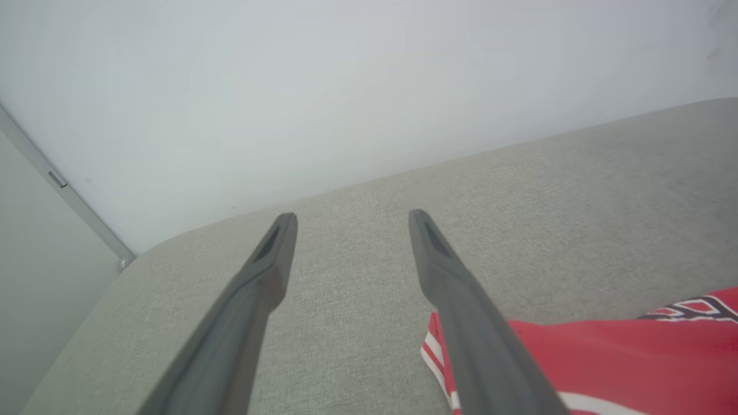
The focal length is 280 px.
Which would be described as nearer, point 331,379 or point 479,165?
point 331,379

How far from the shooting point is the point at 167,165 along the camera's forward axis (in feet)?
1.84

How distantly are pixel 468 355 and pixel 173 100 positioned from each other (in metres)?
0.61

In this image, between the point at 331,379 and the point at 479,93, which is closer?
the point at 331,379

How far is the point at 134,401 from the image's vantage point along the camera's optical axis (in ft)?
0.75

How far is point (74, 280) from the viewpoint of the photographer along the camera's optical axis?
0.53m

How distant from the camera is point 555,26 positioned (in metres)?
0.50

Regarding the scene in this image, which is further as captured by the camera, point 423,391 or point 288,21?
point 288,21

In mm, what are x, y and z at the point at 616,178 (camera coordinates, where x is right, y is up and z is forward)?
(285, 33, 316)

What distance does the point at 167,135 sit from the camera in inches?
20.74

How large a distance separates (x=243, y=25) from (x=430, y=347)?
528mm

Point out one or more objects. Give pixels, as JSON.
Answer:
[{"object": "garment", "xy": [605, 357]}]

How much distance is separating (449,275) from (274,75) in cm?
52.2

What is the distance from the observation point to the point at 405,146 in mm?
591

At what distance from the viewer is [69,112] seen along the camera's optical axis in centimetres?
48.0

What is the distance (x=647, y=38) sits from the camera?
1.725ft

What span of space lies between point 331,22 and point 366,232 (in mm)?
364

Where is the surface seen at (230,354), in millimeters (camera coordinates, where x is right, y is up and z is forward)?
(-31, -33, 63)
